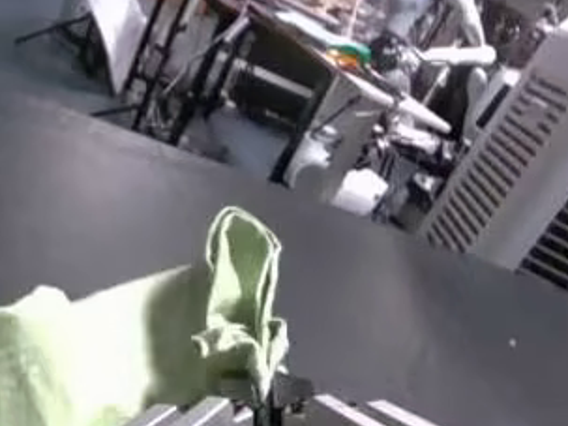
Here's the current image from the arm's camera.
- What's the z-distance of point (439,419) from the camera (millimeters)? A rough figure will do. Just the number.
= 459
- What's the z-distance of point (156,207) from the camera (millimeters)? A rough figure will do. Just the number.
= 517
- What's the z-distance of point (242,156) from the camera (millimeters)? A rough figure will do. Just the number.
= 3262
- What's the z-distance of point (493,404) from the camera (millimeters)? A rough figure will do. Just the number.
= 520
